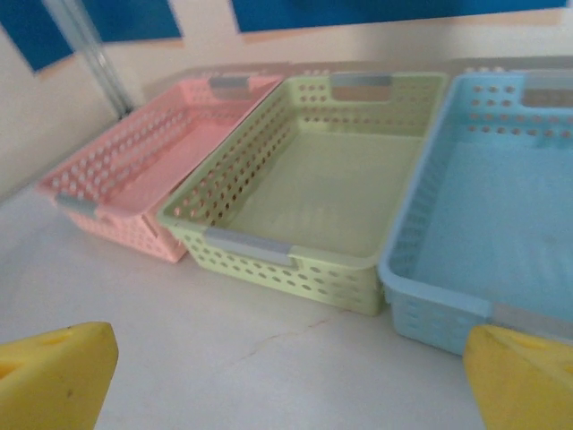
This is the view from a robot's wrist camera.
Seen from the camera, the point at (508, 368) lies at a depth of 0.08 m.
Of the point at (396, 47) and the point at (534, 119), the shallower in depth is the point at (534, 119).
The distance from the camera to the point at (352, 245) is 0.34 m.
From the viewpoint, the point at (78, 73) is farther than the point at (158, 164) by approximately 0.19 m.
